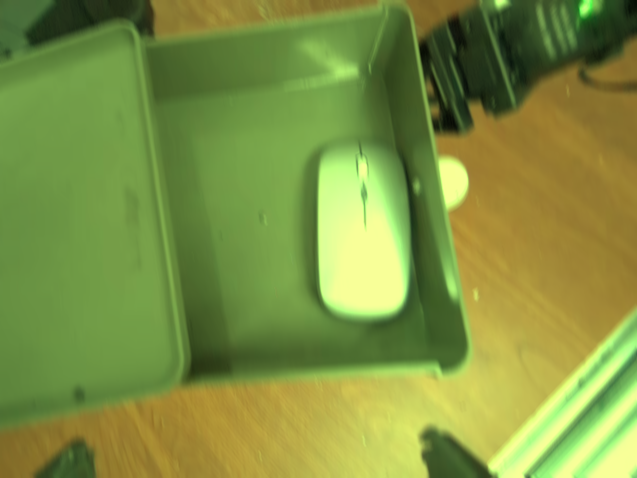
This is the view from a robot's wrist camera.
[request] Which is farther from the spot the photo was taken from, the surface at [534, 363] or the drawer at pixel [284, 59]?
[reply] surface at [534, 363]
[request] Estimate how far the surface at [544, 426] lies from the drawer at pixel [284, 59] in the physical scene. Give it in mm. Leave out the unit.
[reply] 384
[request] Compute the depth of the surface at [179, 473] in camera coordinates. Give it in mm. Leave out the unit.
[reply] 339
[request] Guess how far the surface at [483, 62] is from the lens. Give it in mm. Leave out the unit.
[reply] 244
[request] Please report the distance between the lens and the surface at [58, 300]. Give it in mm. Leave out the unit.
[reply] 159
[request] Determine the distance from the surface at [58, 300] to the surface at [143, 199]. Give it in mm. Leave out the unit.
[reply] 64
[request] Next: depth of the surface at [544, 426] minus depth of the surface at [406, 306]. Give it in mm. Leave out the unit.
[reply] 129
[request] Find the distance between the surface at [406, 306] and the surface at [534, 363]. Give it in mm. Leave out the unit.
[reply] 213
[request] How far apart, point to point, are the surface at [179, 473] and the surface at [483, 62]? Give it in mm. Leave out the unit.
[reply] 421
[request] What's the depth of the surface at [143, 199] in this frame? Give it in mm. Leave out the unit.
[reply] 172
